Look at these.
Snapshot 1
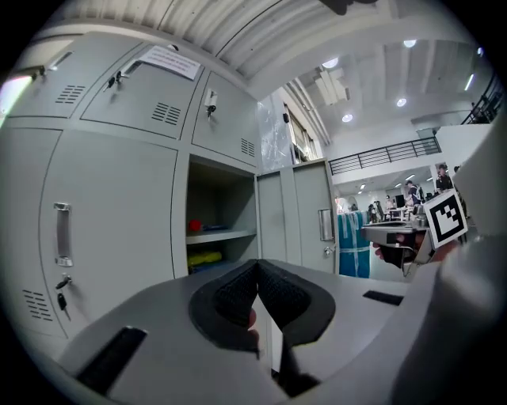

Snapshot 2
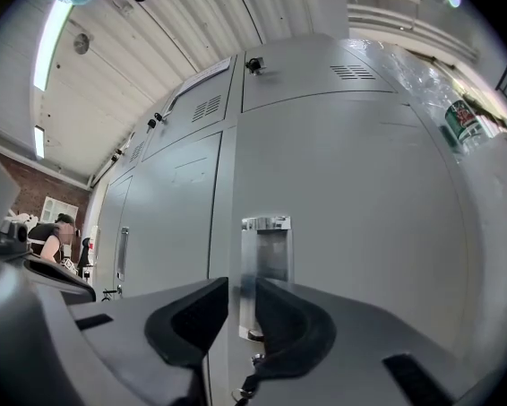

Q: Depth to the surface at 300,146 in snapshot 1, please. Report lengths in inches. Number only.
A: 137.7
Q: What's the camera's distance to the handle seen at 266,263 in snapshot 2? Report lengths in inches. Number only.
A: 4.7
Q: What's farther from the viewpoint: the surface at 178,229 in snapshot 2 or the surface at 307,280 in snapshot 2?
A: surface at 178,229 in snapshot 2
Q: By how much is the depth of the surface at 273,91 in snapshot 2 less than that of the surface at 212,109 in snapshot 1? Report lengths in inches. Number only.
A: 3.9
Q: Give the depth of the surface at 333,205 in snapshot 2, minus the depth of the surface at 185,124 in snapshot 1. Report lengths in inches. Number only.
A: -5.7
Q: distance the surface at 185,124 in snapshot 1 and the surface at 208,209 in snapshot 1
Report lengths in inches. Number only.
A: 18.5
